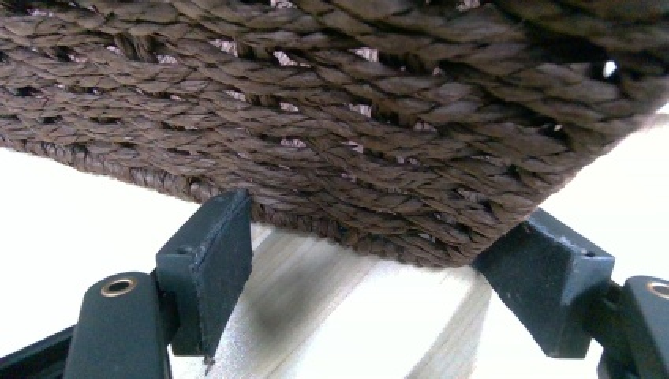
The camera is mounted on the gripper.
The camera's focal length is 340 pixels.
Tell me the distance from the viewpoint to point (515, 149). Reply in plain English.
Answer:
Estimated at 2.5 inches.
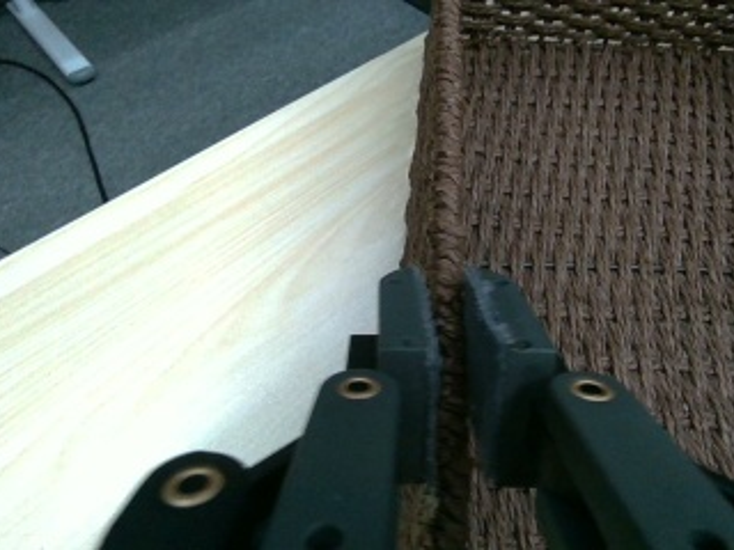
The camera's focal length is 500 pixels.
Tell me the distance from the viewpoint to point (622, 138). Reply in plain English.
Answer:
Estimated at 11.1 inches.
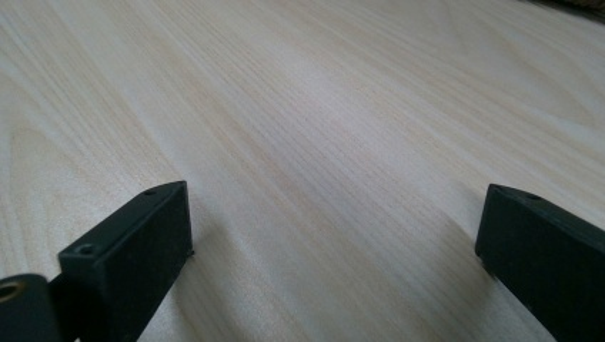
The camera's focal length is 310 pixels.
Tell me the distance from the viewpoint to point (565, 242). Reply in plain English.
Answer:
Estimated at 2.4 inches.
